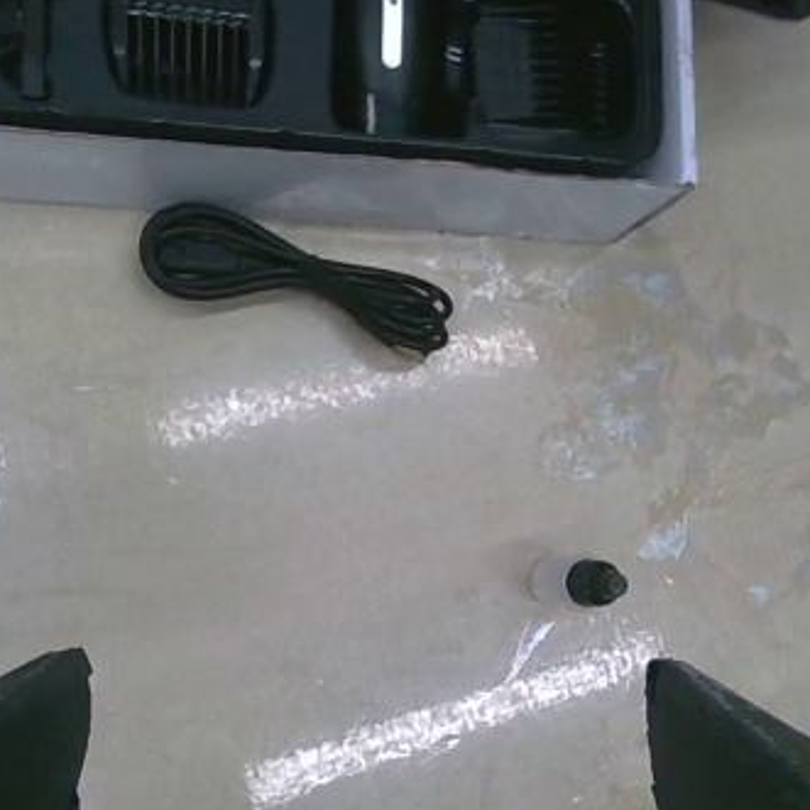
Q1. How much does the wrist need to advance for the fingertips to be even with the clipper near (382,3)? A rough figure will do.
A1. 0.25 m

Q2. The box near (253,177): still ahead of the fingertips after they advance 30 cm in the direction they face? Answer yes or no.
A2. no

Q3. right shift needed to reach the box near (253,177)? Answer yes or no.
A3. no

